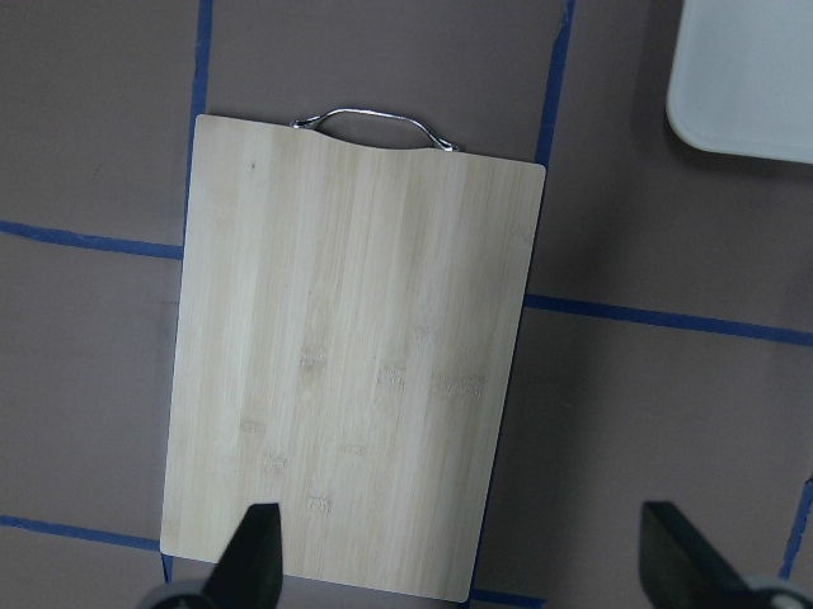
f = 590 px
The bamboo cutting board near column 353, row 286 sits 27 cm from the gripper's fingertips.
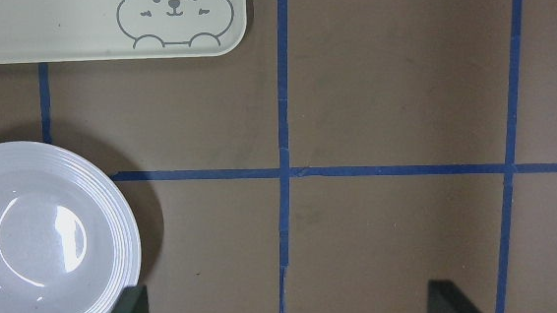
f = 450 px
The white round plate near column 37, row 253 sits 41 cm from the gripper's fingertips.
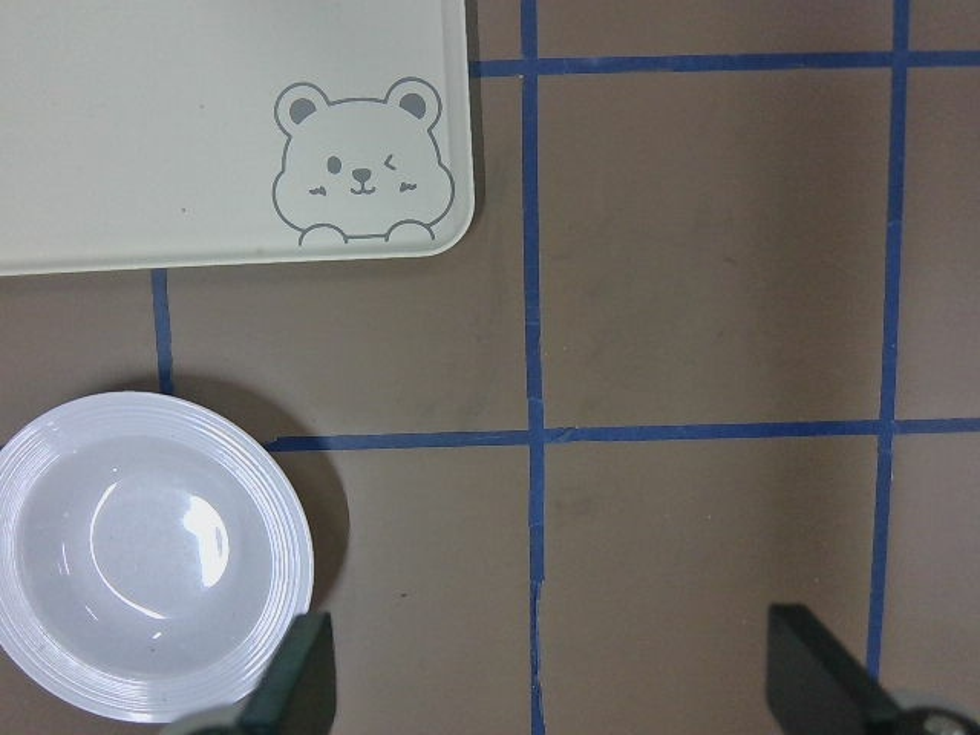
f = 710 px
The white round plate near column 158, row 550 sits 40 cm from the gripper's fingertips.
